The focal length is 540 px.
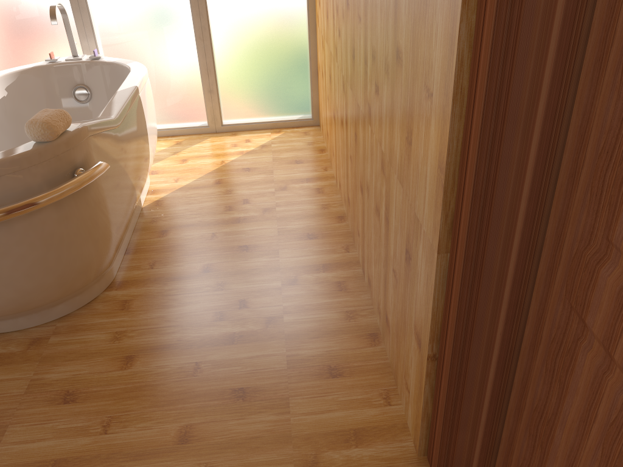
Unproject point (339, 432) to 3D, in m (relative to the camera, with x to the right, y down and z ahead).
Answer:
(0.08, 0.57, 1.53)

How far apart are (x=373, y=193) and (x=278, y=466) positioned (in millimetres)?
883

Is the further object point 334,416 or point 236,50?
point 236,50

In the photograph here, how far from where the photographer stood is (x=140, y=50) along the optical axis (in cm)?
334

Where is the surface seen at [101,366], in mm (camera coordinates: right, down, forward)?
(-698, 443, 1791)

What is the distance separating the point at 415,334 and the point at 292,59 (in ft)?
8.32

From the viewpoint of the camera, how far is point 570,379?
93 centimetres

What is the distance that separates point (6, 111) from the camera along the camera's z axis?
282 cm

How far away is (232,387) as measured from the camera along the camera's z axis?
5.55ft

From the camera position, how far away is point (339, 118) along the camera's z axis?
8.31 feet

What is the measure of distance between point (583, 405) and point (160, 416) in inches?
46.4

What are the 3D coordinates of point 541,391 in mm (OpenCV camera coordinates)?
(438, 302, 1027)

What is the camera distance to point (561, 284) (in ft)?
3.02

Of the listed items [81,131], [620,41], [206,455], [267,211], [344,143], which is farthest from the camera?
[267,211]

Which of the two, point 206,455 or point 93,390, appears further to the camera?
point 93,390

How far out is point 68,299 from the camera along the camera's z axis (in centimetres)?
200

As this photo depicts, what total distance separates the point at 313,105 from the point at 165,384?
2.34 m

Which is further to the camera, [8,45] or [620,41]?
[8,45]

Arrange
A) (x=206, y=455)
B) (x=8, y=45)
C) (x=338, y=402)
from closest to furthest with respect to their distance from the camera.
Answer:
(x=206, y=455), (x=338, y=402), (x=8, y=45)

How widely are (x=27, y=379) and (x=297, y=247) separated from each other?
1136 millimetres

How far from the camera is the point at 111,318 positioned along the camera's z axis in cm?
200

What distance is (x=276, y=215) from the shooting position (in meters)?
2.62

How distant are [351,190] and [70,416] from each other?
53.2 inches
